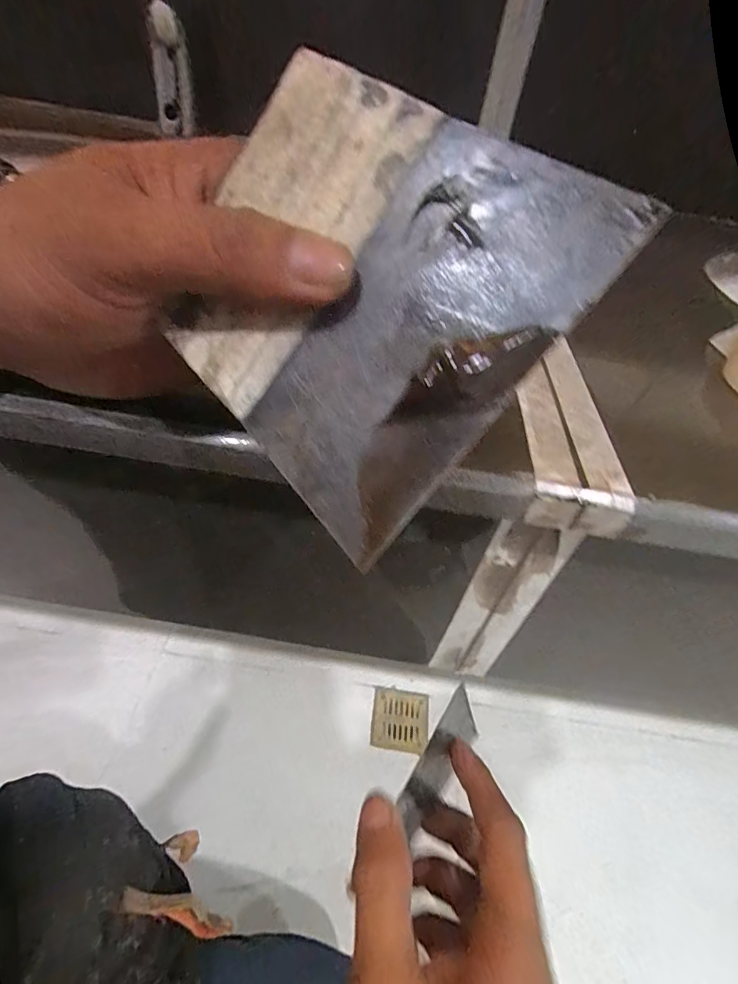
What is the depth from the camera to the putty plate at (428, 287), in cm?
11.9
